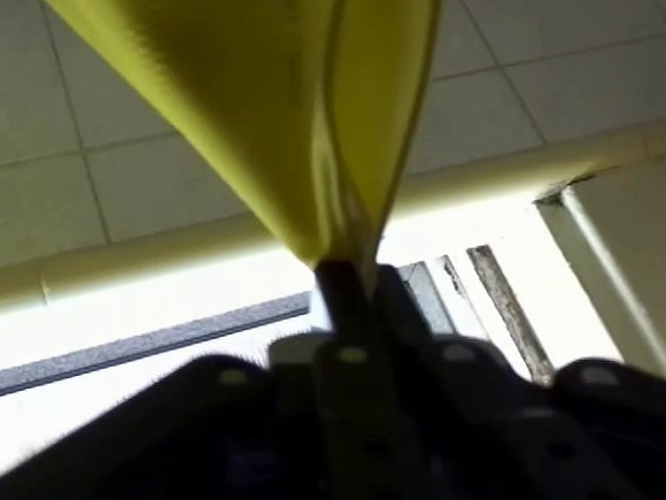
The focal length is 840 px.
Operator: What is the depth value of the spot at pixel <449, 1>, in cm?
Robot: Estimated at 46.4 centimetres.
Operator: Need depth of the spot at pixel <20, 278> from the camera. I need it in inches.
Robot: Around 13.0 inches.
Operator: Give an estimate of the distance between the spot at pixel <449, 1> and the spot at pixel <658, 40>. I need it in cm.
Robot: Looks like 11.3 centimetres.
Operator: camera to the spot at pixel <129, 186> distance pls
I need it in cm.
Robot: It's roughly 36.3 centimetres from the lens.
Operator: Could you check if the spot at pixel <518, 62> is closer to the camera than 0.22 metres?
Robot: No
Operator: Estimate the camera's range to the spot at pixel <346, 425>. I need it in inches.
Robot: 4.1 inches from the camera.
